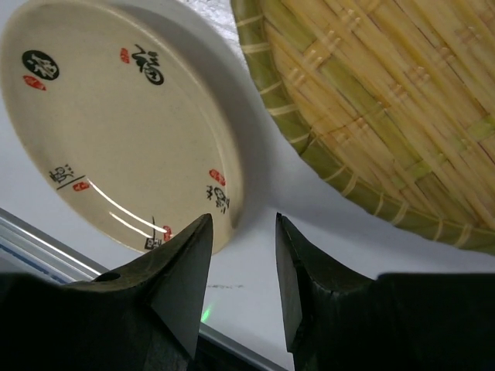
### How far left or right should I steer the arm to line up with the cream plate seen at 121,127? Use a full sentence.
Lining my fingers up with the cream plate takes a sideways move of 7.0cm left.

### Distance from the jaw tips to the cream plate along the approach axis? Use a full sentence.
The forward distance from the fingertips along the gripper's pointing direction to the cream plate is 5.1cm.

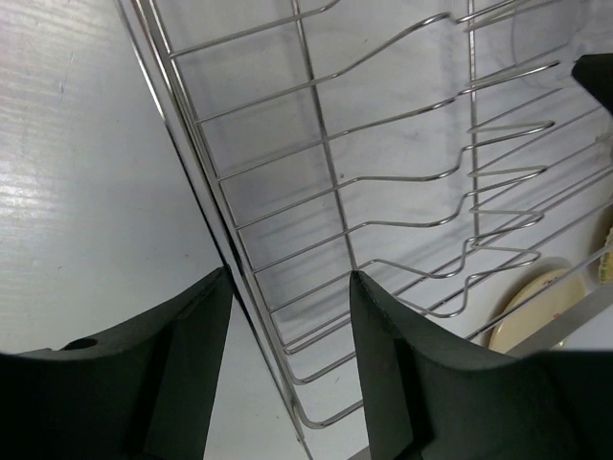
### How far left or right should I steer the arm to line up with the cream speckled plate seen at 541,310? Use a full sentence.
Lining my fingers up with the cream speckled plate seen at 541,310 takes a sideways move of 27.5cm right.

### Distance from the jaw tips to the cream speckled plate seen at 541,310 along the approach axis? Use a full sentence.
The forward distance from the fingertips along the gripper's pointing direction to the cream speckled plate seen at 541,310 is 12.4cm.

